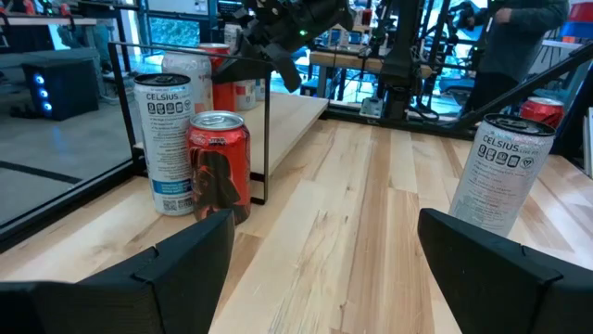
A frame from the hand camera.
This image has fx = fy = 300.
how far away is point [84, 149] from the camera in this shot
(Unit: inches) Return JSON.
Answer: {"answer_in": 88.1}
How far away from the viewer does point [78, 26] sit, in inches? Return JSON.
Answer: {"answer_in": 126.8}
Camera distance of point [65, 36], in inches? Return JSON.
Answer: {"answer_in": 121.8}
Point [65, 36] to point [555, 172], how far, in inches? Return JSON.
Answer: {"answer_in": 161.9}
